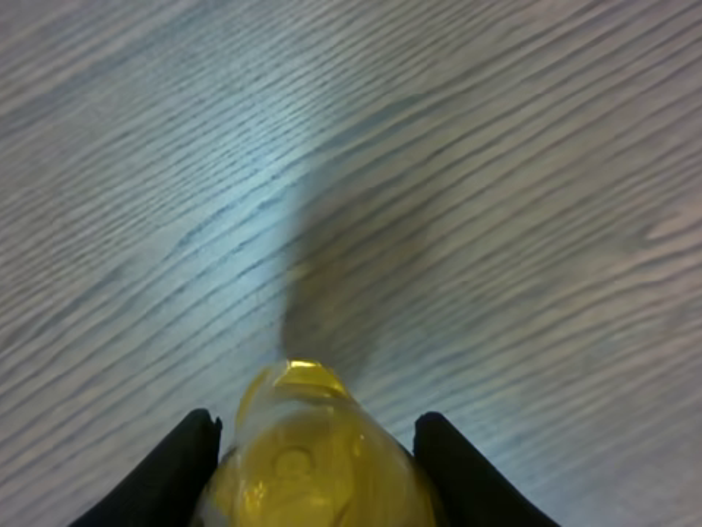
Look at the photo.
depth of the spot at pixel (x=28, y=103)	22 cm
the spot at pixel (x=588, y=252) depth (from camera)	25 cm
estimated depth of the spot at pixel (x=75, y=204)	23 cm
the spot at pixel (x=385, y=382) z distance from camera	26 cm
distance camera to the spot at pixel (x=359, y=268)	24 cm
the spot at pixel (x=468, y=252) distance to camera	25 cm
